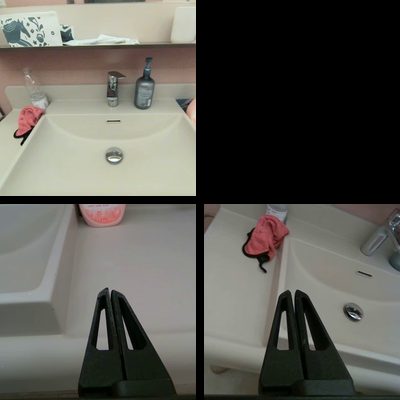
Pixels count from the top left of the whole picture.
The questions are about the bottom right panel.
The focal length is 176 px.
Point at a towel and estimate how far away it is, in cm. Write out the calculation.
Location: (265, 238)
Edge pixels: (254, 258), (277, 217)
Size in pixels = √((277 - 254)² + (258 - 217)²) = 47 px
True size ≈ 13.7 cm
Depth = focal length × true size / size in pixels = 176 × 13.7 / 47 = 51.3 cm
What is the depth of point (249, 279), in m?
0.465
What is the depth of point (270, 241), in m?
0.522
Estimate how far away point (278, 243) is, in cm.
54.5
